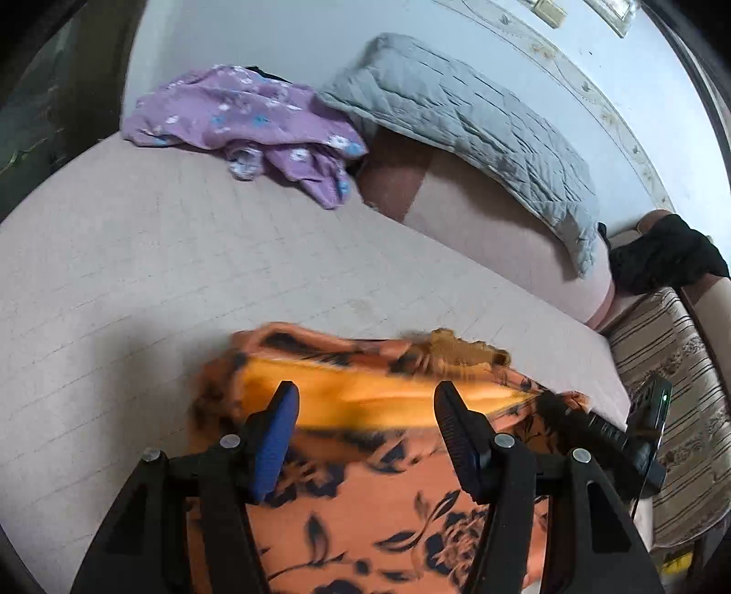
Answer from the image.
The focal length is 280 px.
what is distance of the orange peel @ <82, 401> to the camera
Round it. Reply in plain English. I can't find the orange peel in this picture.
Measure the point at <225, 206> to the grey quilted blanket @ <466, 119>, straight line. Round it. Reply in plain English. Close to 36 cm.
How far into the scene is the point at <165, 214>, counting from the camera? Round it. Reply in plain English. That's 25 cm.
